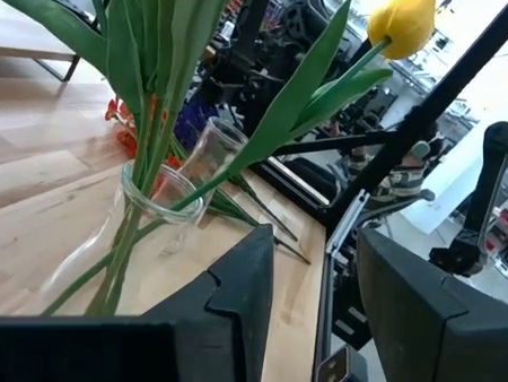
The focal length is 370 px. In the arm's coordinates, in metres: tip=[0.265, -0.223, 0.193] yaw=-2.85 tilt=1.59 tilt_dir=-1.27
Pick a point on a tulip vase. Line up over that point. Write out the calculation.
Tulip vase: at (149, 219)
Spot straight below the gripper: below the picture
Offset right in the picture ~ -0.045 m
Offset up in the picture ~ 0.072 m
Picture right, in the arm's axes = (cos(yaw), sin(yaw)) = (cos(-2.85), sin(-2.85)) = (-0.958, -0.287)
Picture up, in the arm's axes = (-sin(yaw), cos(yaw)) = (0.287, -0.958)
Move = offset right * picture right + offset up * picture up = -0.045 * (-0.958, -0.287) + 0.072 * (0.287, -0.958) = (0.064, -0.056) m
New position = tip + move = (0.265, -0.223) + (0.064, -0.056) = (0.329, -0.279) m
Length of the move = sqrt(0.064**2 + (-0.056)**2) = 0.085 m
Already lined up (within 0.02 m)? 0.085 >= 0.02, so no
